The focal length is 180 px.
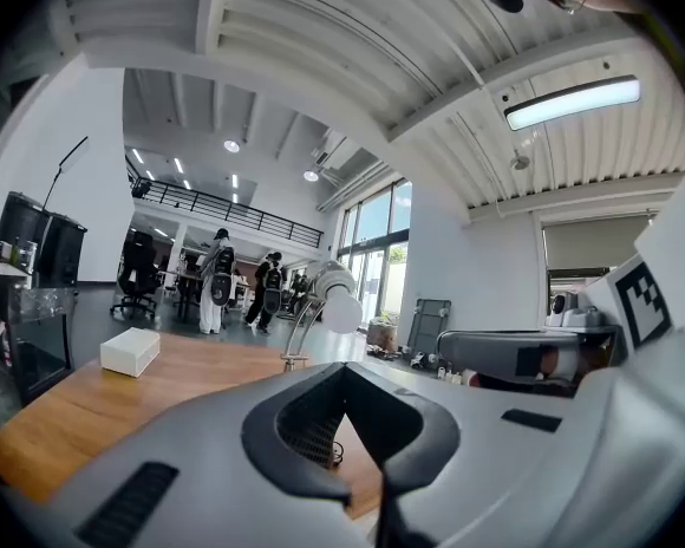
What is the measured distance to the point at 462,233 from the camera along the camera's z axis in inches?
109.07

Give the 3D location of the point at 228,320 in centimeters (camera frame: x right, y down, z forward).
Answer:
(-243.3, 99.1, 337.0)

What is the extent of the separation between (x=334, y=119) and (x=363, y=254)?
14.654 feet

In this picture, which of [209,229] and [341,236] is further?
[341,236]

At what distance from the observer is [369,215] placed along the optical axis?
5.872 metres

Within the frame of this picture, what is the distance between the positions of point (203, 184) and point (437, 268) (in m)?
8.680

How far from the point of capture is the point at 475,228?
2.576m

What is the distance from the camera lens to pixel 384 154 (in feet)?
5.475

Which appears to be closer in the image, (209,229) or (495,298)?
(495,298)

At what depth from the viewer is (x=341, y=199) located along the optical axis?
263.91 inches

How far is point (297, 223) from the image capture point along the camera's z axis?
7.265 metres

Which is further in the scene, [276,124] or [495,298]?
[276,124]

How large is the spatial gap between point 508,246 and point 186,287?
5232 millimetres

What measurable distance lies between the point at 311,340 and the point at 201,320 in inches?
79.80

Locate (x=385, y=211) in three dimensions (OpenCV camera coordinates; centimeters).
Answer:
(130.6, -188.9, 519.1)

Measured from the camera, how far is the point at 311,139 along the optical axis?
17.271 ft

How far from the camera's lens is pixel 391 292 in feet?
14.479
